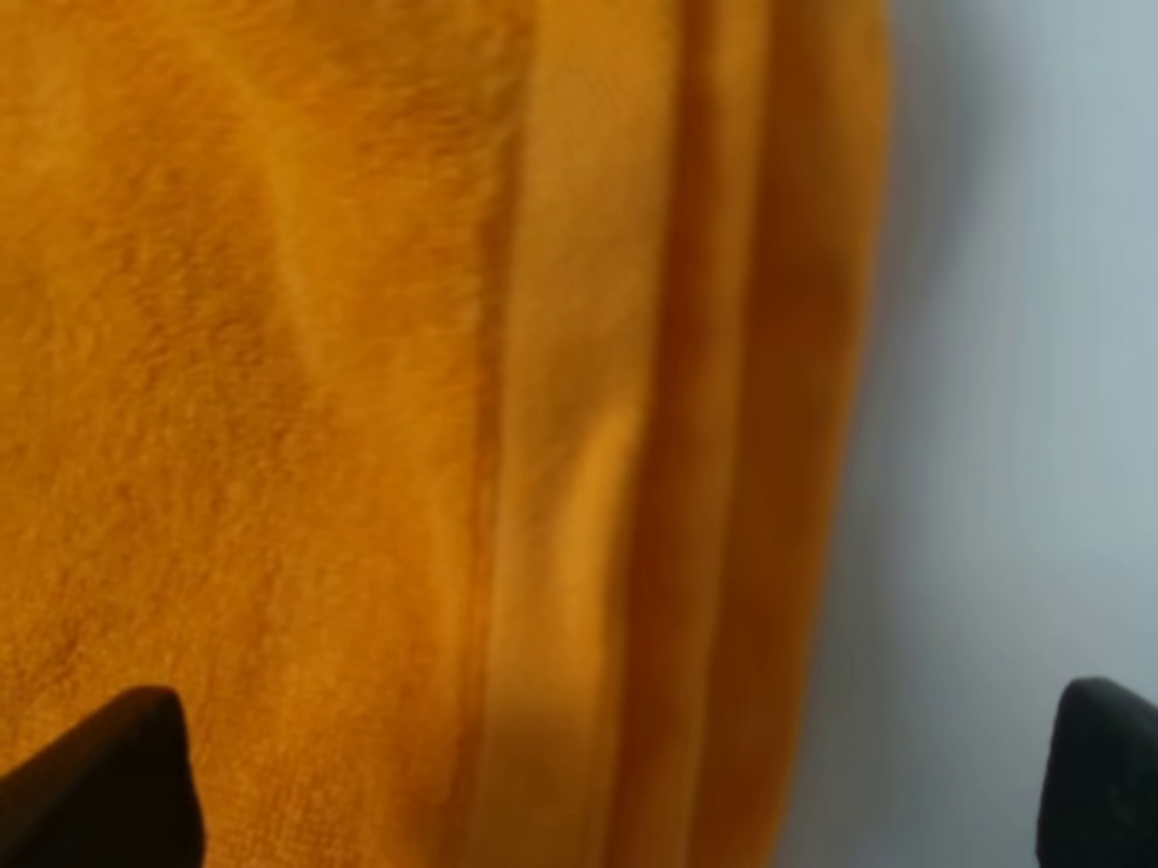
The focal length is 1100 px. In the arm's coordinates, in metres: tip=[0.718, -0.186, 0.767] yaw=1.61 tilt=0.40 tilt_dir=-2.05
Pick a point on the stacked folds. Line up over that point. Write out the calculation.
Stacked folds: pixel (597, 452)
Where the gripper would land: (632, 673)
Gap right in the image ≈ -0.004 m
Gap up in the image ≈ 0.026 m
Image right, in the arm's axes = (cos(yaw), sin(yaw)) = (cos(1.61), sin(1.61)) = (-0.039, 0.999)
Image up, in the arm's axes = (-sin(yaw), cos(yaw)) = (-0.999, -0.039)
Move = gap right · image right + gap up · image up = -0.004 · (-0.039, 0.999) + 0.026 · (-0.999, -0.039) = (-0.026, -0.005) m
Goal = tip + move = (0.718, -0.186) + (-0.026, -0.005) = (0.692, -0.191) m
Length of the move = √((-0.026)² + (-0.005)²) = 0.026 m
Lined up to begin with (within 0.02 m)? 0.026 ≥ 0.02, so no
